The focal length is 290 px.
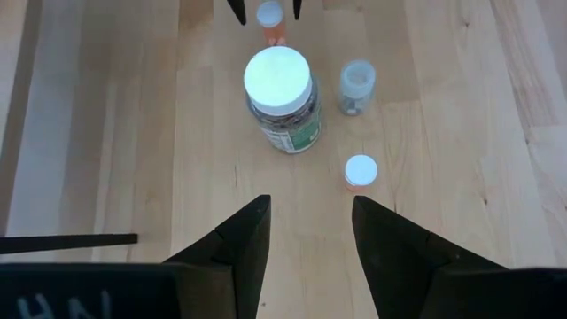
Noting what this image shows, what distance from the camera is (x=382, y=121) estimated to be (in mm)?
312

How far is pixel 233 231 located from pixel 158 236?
0.273m

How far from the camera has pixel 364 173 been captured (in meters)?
0.241

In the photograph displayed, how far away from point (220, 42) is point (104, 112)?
0.553 feet

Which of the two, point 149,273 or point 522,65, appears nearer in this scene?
point 149,273

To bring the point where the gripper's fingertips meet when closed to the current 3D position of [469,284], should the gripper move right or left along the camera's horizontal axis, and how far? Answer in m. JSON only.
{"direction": "right", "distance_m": 0.020}

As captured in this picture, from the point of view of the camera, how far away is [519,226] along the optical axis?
0.274 metres

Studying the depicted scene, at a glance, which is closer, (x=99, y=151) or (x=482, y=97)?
(x=482, y=97)

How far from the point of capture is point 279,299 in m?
0.281

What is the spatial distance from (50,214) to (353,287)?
1.147 ft

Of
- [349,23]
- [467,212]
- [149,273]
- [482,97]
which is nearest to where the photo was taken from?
[149,273]

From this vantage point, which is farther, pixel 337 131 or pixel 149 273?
pixel 337 131

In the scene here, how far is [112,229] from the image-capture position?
319mm

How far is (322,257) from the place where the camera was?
0.287 meters

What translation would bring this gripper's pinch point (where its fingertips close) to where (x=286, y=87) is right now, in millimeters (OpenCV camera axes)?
(-10, -74, 99)

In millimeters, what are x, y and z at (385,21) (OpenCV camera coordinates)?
(118, -167, 336)

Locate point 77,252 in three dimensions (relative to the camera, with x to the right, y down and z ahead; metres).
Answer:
(-0.233, 0.101, 0.317)

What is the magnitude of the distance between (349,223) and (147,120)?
263 mm

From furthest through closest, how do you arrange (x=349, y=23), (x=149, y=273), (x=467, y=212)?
1. (x=349, y=23)
2. (x=467, y=212)
3. (x=149, y=273)

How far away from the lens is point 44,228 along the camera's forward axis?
32.8 cm

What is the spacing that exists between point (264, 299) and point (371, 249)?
0.230 m

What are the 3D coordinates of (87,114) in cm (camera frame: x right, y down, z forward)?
(-24.9, -6.0, 35.6)

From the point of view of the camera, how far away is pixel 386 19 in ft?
1.106

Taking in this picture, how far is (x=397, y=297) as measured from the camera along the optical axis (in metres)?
0.072

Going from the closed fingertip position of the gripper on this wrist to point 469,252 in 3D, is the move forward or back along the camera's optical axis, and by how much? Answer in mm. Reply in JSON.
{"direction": "back", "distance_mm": 45}

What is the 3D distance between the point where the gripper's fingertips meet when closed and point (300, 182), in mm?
198

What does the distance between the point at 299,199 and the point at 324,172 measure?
4.0cm
